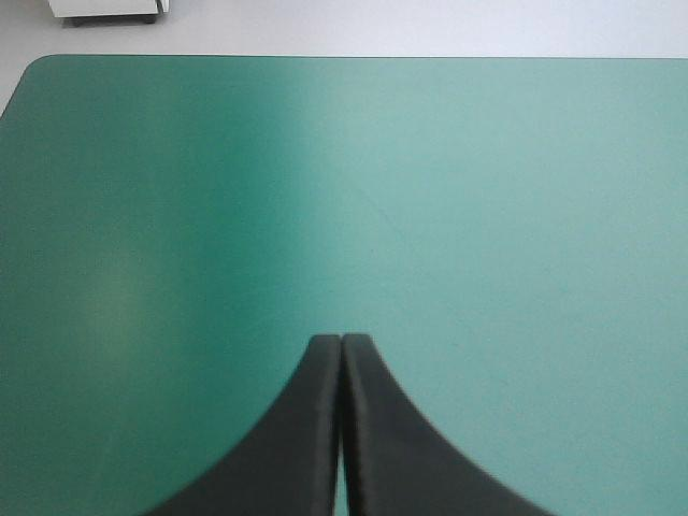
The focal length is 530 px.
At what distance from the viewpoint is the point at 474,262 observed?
0.464 m

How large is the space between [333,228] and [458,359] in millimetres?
164

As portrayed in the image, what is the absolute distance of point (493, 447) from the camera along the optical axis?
374mm

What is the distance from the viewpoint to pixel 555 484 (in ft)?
1.183

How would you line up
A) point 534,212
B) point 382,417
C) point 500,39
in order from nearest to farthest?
point 382,417, point 534,212, point 500,39

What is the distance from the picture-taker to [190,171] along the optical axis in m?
0.534

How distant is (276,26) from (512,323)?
497mm

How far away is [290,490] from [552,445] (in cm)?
36.8

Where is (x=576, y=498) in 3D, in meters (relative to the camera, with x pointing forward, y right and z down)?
(0.355, 0.157, 0.177)

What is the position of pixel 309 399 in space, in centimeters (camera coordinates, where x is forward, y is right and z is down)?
(8.7, -0.5, 2.8)

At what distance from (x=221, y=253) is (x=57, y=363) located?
151 mm

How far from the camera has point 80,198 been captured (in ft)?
1.670

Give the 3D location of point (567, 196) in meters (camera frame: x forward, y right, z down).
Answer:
(0.524, 0.222, -0.035)

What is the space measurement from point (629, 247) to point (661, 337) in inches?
3.51

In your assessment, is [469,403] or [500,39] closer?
[469,403]

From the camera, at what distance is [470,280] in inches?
17.80

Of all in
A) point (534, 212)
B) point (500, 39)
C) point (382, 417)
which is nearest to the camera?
point (382, 417)

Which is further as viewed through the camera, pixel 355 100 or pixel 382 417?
pixel 355 100

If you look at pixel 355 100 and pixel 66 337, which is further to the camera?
pixel 355 100

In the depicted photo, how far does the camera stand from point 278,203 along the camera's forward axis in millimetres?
510

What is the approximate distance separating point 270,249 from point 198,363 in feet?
0.386

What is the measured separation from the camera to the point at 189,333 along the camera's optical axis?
16.68 inches

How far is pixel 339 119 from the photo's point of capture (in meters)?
0.589
